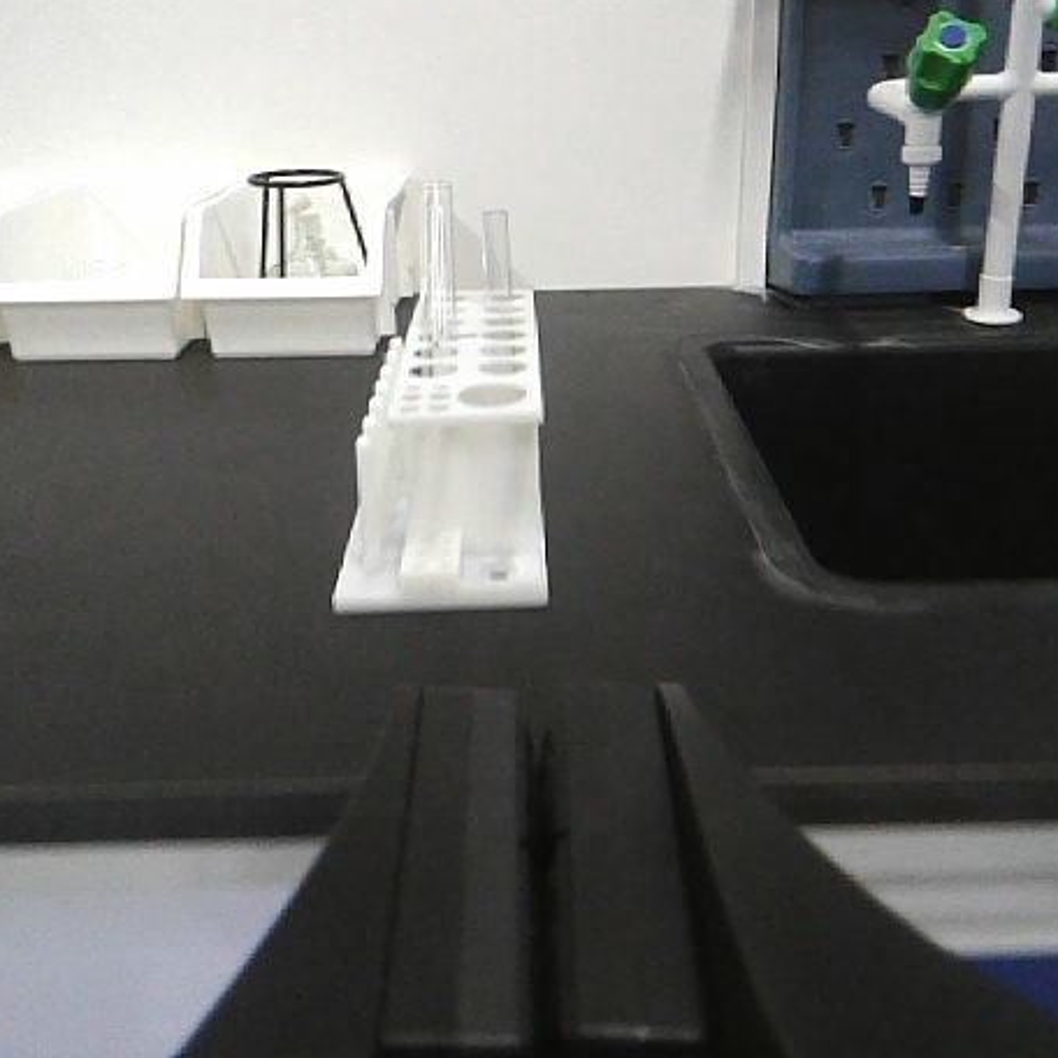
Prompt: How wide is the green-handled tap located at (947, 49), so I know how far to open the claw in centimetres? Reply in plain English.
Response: I'd put it at 4 centimetres.

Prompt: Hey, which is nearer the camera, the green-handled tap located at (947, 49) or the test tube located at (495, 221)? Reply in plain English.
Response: Should be the green-handled tap.

